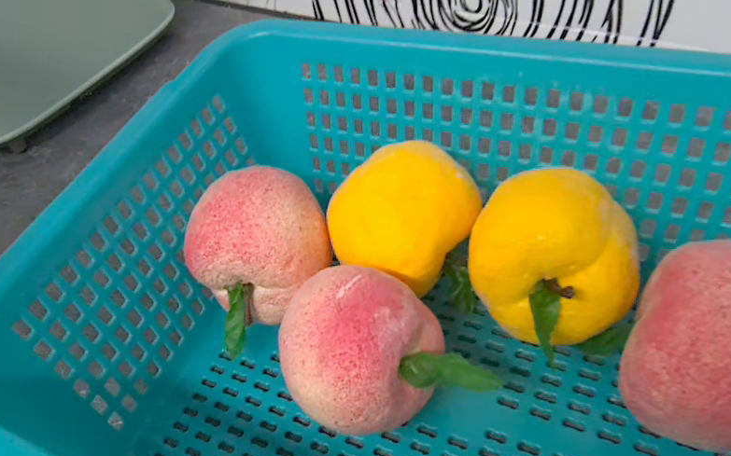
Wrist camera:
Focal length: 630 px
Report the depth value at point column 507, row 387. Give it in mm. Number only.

309

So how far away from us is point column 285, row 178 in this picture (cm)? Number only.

33.0

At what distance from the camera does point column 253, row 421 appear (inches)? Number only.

12.3

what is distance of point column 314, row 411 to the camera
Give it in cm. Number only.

26.7

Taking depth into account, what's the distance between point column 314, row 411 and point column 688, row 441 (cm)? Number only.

15.2

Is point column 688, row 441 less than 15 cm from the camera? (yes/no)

no

